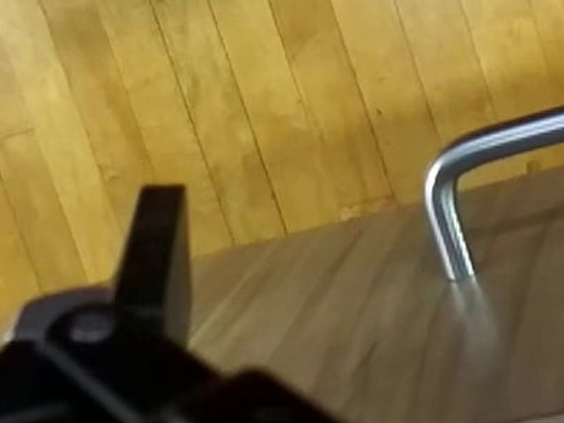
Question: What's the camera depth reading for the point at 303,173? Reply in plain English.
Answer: Estimated at 996mm.

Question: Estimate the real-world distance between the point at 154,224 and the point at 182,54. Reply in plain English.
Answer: Best guess: 866mm.

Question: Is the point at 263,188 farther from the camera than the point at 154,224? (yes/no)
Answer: Yes.

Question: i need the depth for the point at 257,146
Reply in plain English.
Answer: I'd say 999mm.

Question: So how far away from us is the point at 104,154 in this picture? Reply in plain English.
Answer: 1040mm from the camera.

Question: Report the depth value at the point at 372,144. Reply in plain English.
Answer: It's about 972mm away.

